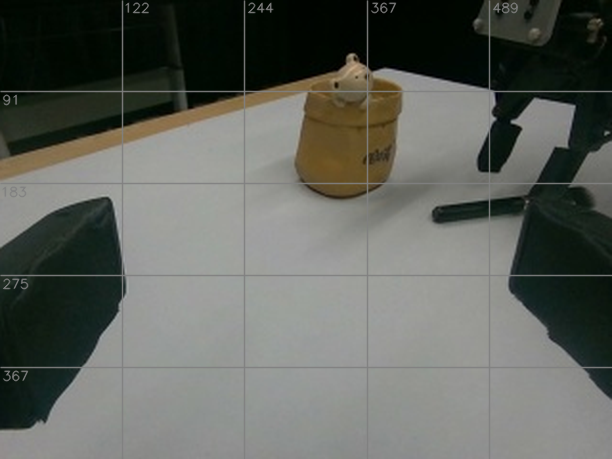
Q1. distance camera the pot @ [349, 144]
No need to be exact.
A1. approx. 314 millimeters

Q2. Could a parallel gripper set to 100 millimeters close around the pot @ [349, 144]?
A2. yes

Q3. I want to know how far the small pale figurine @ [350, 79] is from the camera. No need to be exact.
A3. approx. 283 millimeters

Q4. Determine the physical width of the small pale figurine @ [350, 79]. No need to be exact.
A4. approx. 27 millimeters

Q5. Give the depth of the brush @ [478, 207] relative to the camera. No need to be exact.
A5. approx. 313 millimeters

